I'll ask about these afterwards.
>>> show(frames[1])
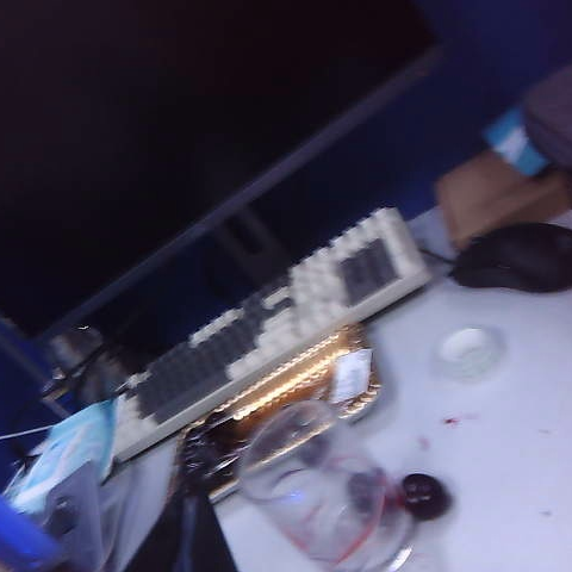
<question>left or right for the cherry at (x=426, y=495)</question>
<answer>right</answer>
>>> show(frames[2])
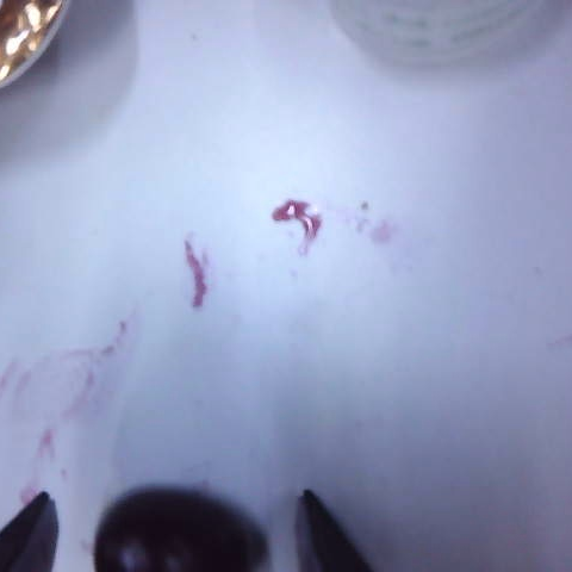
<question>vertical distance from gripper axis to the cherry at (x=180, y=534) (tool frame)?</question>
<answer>down: 4 mm</answer>
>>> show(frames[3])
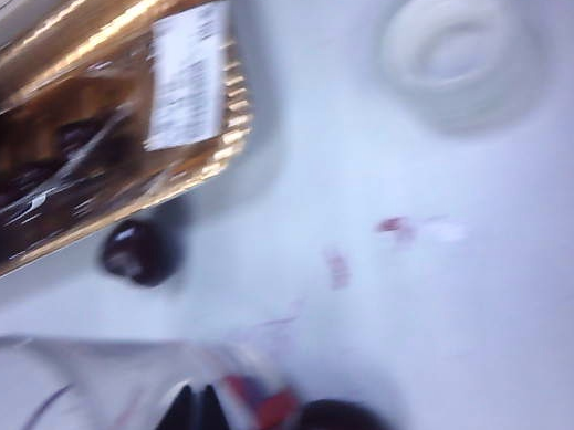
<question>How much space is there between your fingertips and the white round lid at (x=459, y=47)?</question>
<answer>139 mm</answer>
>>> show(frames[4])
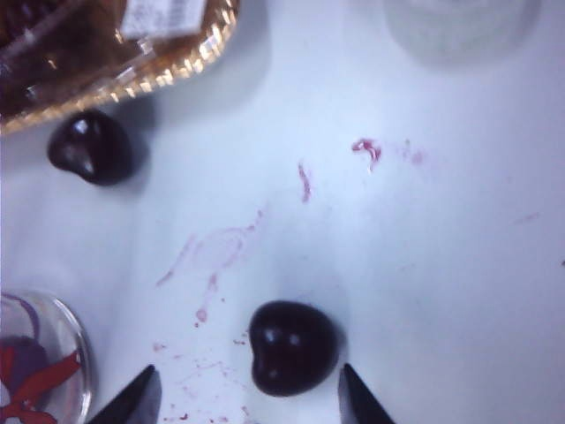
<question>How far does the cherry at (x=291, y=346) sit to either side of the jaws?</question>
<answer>right: 10 mm</answer>
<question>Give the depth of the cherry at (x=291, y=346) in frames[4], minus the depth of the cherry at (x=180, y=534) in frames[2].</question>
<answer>23 mm</answer>
